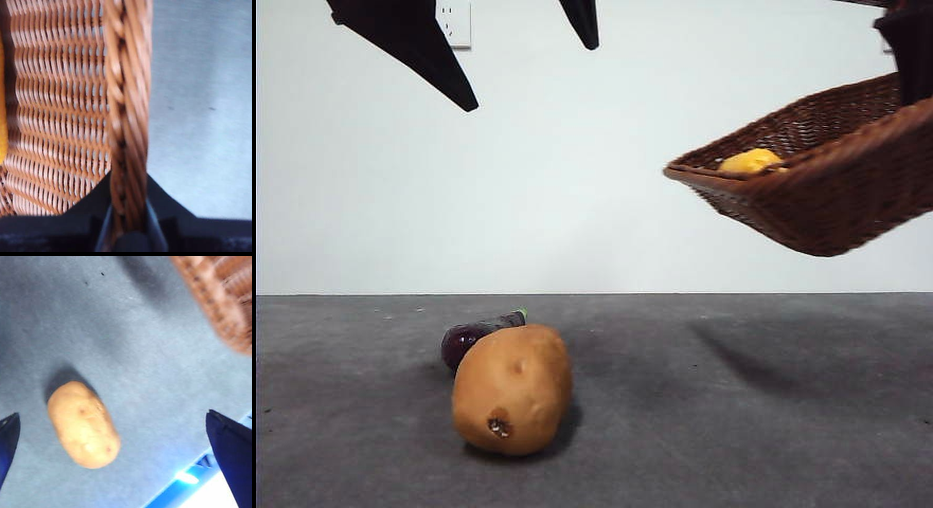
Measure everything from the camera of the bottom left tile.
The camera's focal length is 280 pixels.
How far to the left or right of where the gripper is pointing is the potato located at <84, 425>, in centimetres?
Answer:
2.8 centimetres left, more or less.
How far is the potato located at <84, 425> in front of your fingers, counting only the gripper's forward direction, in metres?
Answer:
0.110 metres forward.
